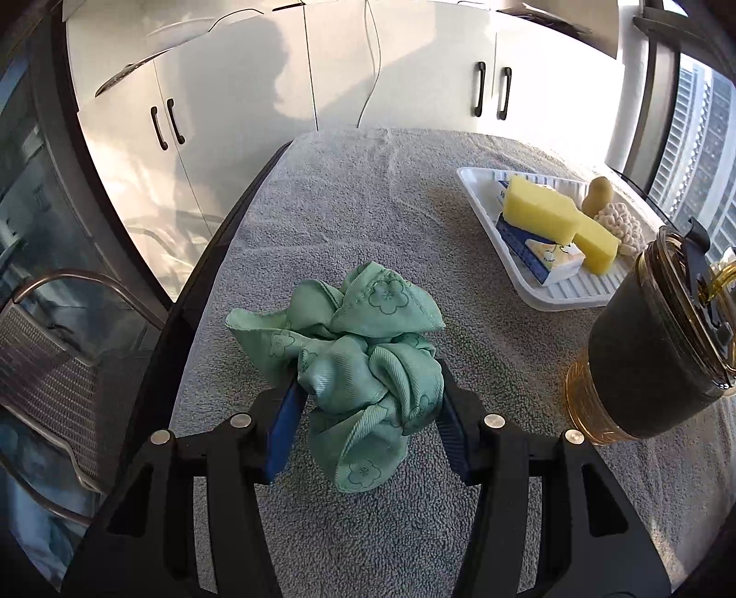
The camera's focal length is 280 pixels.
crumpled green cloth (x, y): <359, 349>
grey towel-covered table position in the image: <349, 207>
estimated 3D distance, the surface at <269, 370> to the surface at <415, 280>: 12.4 cm
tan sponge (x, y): <598, 196>
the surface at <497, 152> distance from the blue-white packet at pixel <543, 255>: 29.1 cm
